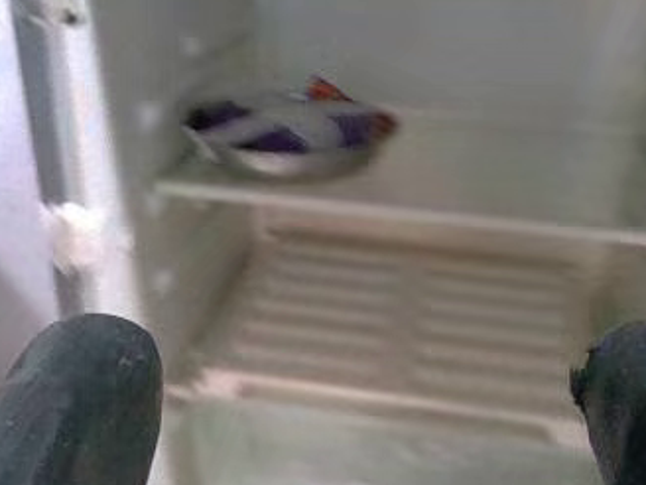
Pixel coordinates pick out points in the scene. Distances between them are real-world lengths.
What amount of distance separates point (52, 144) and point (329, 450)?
13.31 inches

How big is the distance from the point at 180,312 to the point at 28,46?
0.24 meters

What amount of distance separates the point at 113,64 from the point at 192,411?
304 millimetres

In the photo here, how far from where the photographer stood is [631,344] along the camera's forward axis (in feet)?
0.30

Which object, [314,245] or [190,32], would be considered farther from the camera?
[314,245]

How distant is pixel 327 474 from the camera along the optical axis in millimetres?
667

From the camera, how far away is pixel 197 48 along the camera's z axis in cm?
58.1

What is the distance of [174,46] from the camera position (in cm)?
54.2

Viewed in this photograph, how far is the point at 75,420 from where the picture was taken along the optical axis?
0.238ft

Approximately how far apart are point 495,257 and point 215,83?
0.38 metres

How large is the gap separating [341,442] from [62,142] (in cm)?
33.0

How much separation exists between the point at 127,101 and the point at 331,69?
340 millimetres

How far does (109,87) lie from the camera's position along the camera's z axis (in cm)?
45.8

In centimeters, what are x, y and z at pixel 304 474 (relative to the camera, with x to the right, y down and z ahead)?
(-1.7, 20.2, 67.2)

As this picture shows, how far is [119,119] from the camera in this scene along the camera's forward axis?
472 millimetres

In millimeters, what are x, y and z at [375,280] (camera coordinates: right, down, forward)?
(50, 40, 787)

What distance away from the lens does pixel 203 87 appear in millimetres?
604

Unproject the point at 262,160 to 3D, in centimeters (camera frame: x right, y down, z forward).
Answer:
(-4.4, -5.6, 56.4)

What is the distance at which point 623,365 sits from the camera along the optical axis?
0.293 ft

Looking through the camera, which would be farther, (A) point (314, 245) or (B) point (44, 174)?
(A) point (314, 245)
